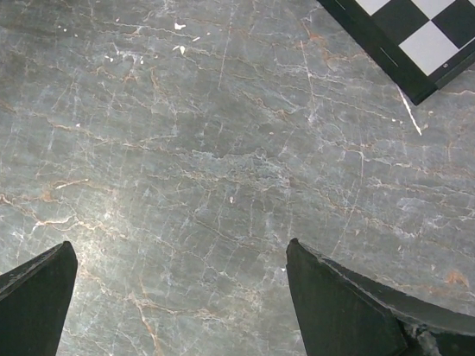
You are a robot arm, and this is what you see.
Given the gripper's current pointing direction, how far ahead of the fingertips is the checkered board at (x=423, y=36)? 234 mm in the pointing direction.
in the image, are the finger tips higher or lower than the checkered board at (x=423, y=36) In the image, the finger tips appear lower than the checkered board at (x=423, y=36).
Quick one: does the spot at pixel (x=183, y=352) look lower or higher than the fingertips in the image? In the image, the spot at pixel (x=183, y=352) appears lower than the fingertips.
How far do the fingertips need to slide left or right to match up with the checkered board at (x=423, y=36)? 208 mm to the right, approximately.
